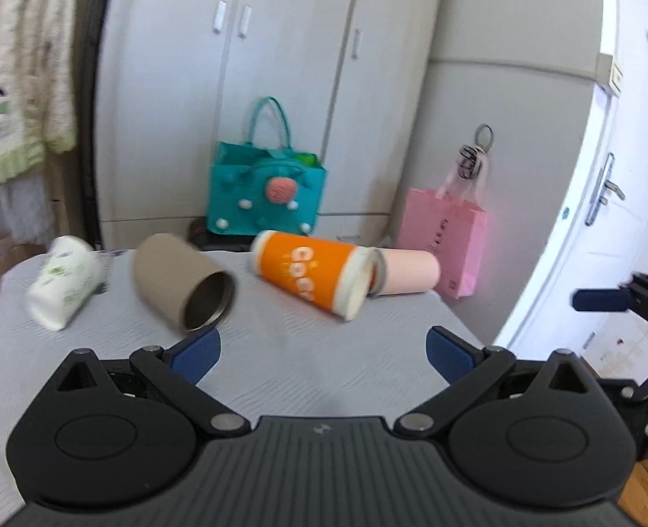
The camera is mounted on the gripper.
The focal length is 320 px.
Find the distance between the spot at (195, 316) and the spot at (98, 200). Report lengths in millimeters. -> That's roughly 727 millimeters.
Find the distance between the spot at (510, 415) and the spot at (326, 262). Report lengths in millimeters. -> That's roughly 299 millimeters.
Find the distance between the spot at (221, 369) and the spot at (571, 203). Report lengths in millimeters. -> That's roughly 826 millimeters.
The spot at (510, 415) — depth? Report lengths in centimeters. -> It's roughly 5.7 centimeters from the lens.
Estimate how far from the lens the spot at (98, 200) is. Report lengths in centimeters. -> It's roughly 75.3 centimeters from the lens.
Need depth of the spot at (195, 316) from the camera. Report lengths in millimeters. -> I'd say 306 millimeters.
